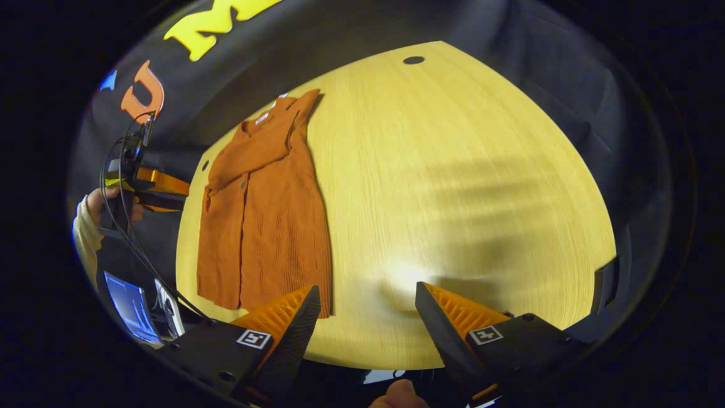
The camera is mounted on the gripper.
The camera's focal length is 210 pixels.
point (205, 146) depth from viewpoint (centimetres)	69.0
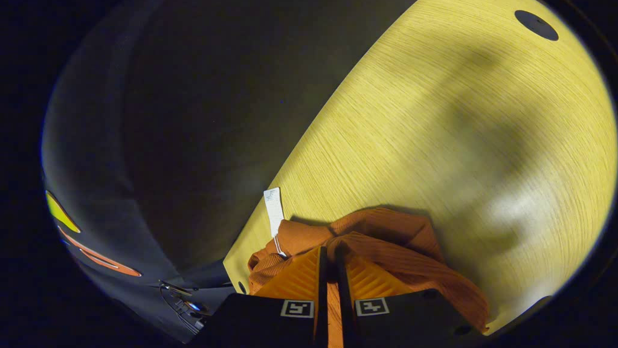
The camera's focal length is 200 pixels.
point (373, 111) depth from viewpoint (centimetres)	18.8
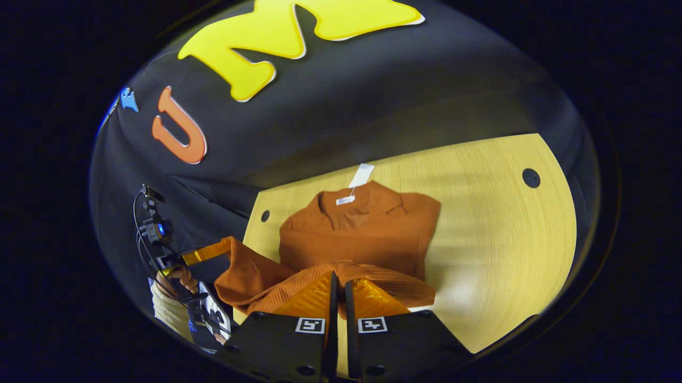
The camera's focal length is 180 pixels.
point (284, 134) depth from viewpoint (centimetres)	32.5
